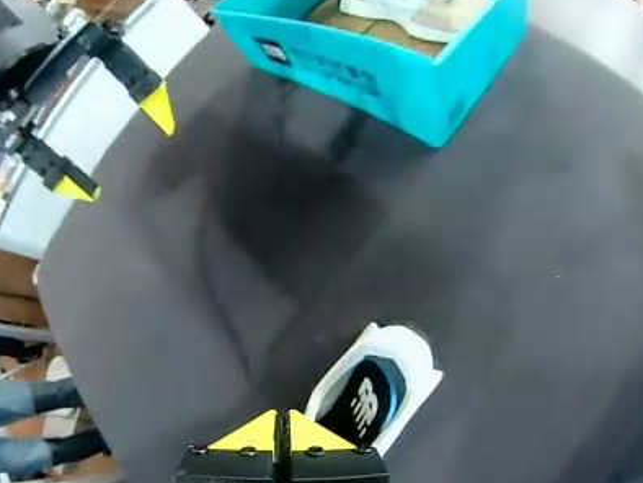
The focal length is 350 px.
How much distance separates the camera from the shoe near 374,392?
25.5 cm
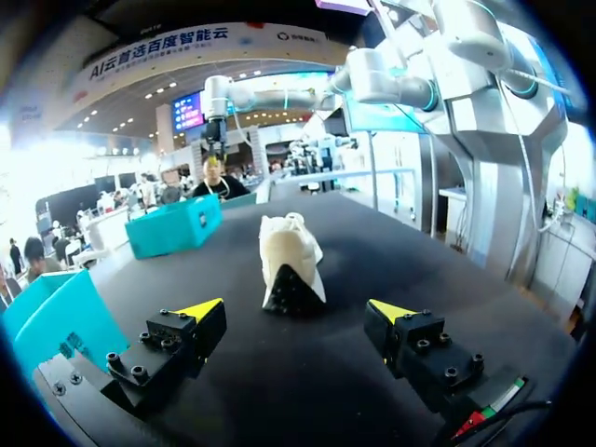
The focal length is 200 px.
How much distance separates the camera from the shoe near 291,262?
24.5 cm
